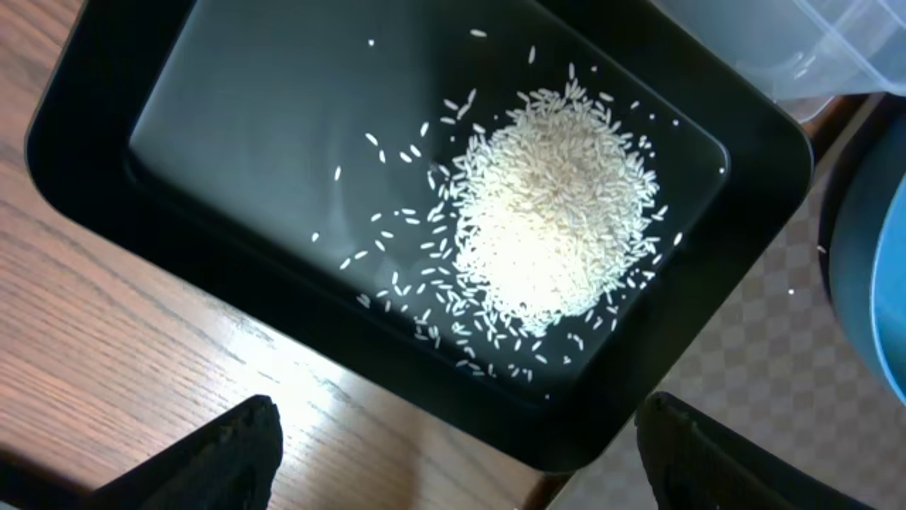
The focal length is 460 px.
In the eye-in-hand camera, how far vertically is the black tray at (167, 165) from the gripper's approach line?

1.8cm up

Quick check: fingertips to the black tray at (167, 165), along the approach axis, how far?

13.4cm

Is the target, the black tray at (167, 165), left or right of where the fingers are?

Left

